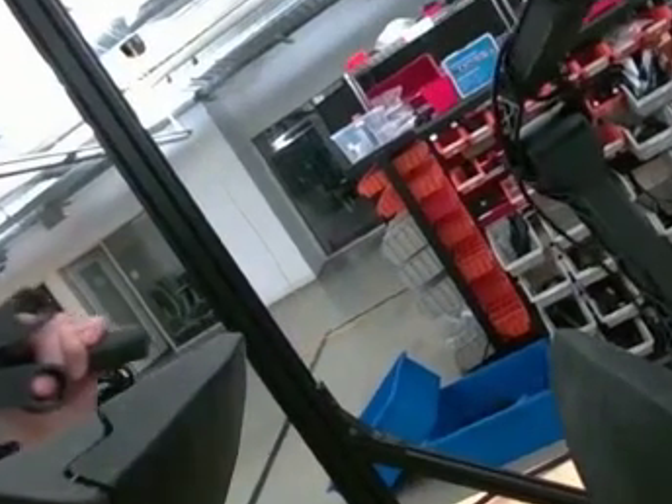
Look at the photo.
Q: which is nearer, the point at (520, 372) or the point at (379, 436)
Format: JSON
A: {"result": "point at (379, 436)"}
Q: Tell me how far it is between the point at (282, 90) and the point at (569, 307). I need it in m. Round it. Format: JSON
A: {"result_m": 3.6}
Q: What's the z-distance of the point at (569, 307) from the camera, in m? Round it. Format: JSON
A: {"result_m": 2.3}
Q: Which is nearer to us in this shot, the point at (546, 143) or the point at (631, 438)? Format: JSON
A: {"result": "point at (631, 438)"}
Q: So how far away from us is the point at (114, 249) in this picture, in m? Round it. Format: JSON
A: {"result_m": 5.3}
